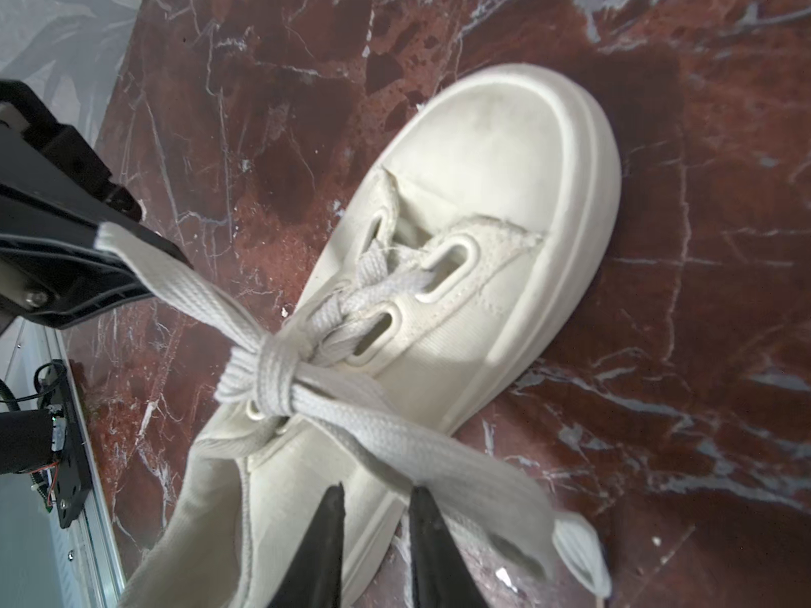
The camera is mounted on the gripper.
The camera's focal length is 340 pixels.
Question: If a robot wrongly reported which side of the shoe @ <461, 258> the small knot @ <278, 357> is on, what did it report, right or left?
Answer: right

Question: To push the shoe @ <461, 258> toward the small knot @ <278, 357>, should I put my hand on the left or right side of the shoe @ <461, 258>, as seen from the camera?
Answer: right

